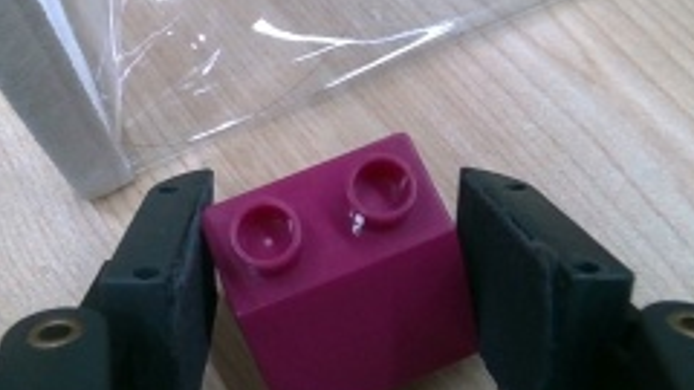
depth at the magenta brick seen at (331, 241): 8.0 cm
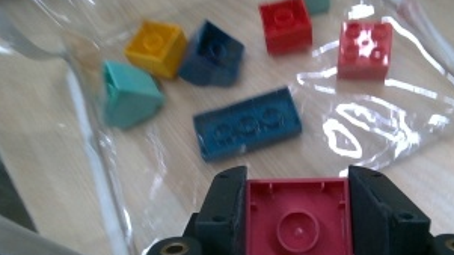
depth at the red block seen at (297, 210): 9.4 cm
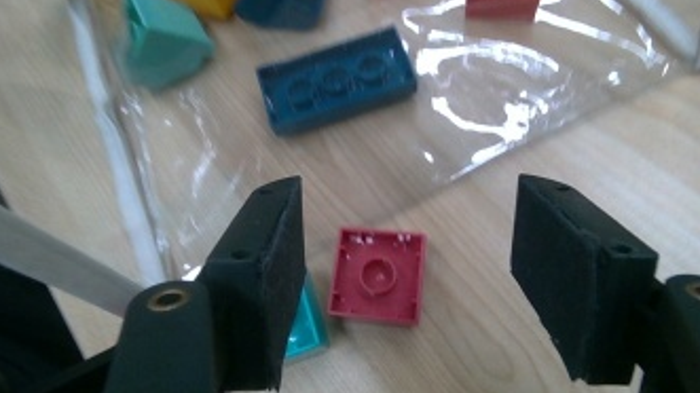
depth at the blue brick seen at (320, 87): 19.7 cm
